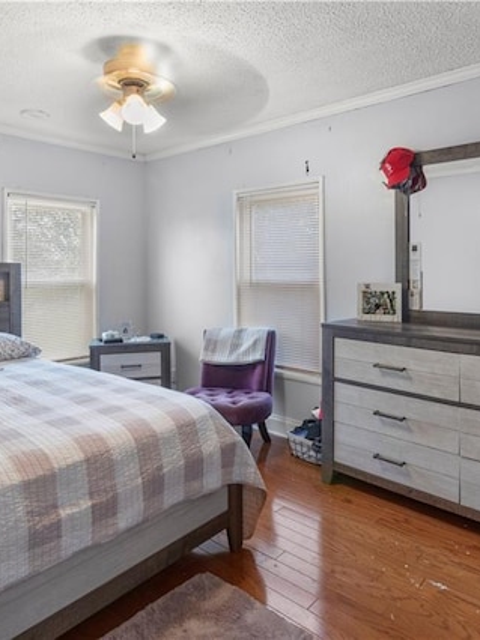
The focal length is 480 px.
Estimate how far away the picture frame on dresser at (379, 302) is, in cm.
312.7
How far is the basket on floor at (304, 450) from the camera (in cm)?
330.7
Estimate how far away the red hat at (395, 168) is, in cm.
293.4
